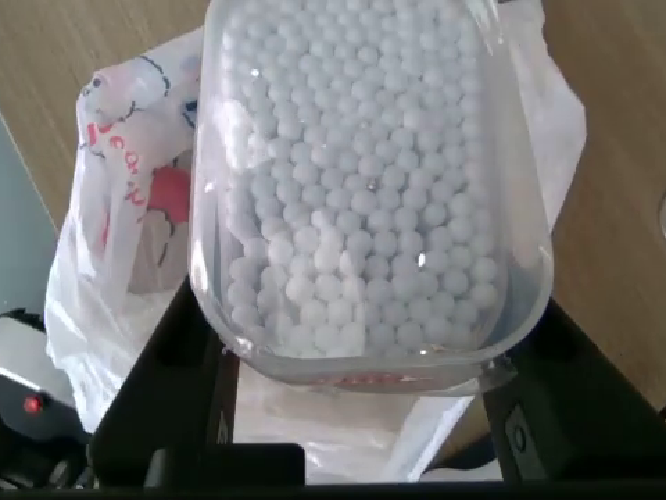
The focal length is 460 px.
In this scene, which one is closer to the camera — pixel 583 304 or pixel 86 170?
pixel 86 170

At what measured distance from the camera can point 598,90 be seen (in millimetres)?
354

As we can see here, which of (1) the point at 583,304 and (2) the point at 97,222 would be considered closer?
(2) the point at 97,222

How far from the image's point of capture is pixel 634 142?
1.153 ft

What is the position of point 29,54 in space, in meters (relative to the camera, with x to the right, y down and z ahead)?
(-0.222, -0.143, 0.315)

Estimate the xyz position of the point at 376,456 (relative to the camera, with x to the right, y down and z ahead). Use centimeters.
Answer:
(2.7, 12.8, 28.3)

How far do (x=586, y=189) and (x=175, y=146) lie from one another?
30.3 centimetres

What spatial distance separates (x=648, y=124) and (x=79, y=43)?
42.9 centimetres

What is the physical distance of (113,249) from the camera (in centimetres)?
24.8

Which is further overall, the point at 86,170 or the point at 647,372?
the point at 647,372

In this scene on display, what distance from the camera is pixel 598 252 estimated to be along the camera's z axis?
34.3 cm

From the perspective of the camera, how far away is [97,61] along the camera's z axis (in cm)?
31.9

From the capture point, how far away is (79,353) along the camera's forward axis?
24.5 centimetres

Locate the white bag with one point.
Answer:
(129,209)

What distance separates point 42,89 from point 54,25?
0.161 ft

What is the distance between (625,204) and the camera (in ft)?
1.14

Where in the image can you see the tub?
[372,181]

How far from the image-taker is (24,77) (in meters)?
0.31

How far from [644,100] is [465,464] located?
0.30m
